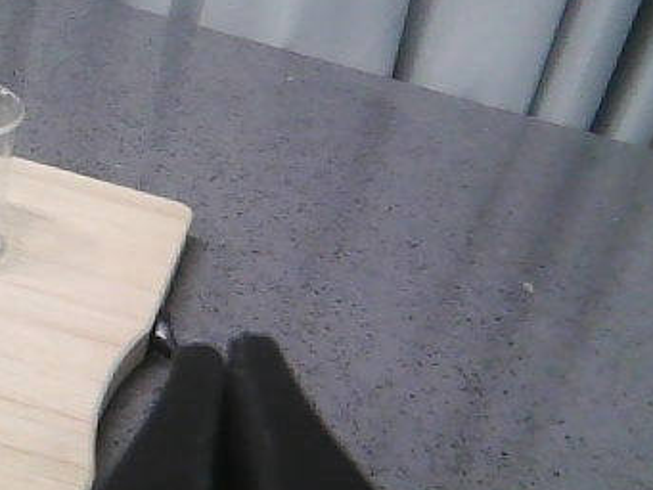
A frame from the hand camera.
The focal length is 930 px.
Prompt: Determine whether the point at x=466, y=159 is located at a distance greater than 40 inches from the camera. Reply YES or NO.
Response: NO

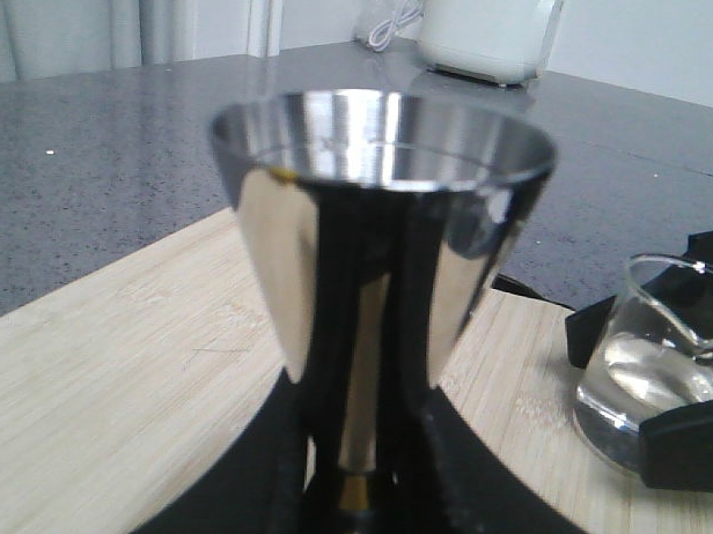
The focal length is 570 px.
Prompt: Determine whether the point at x=222, y=35 is located at a distance greater than 17 inches from the camera. Reply YES or NO.
Response: YES

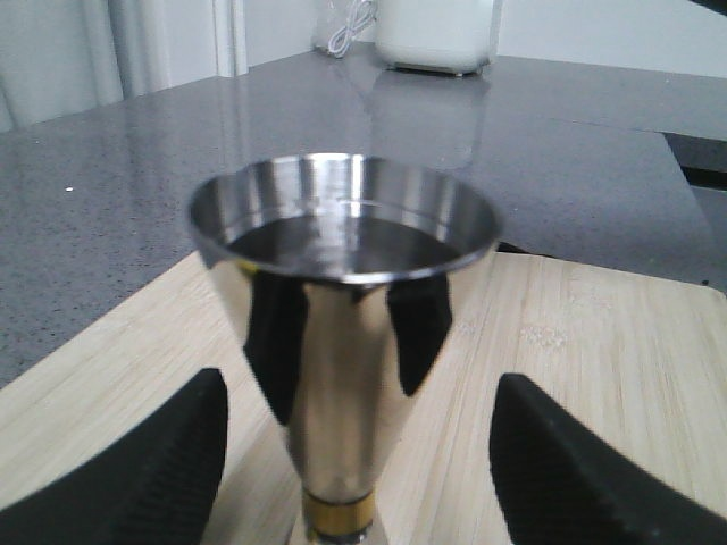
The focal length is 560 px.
Prompt: Determine whether the point at x=156, y=243 is located at a distance greater than 6 inches from the camera. Reply YES or NO.
Response: YES

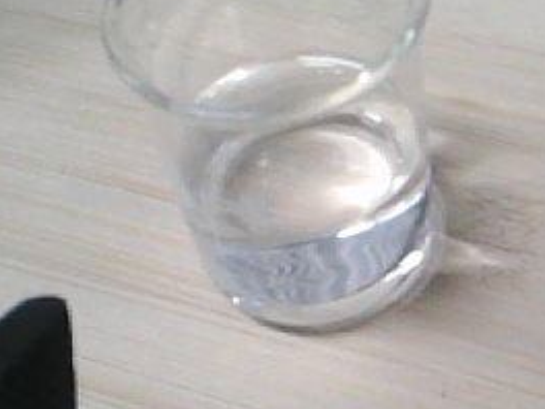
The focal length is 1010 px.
Prompt: Determine whether the point at x=147, y=195 is located at a distance greater than 17 inches from the camera. Reply YES or NO.
Response: NO

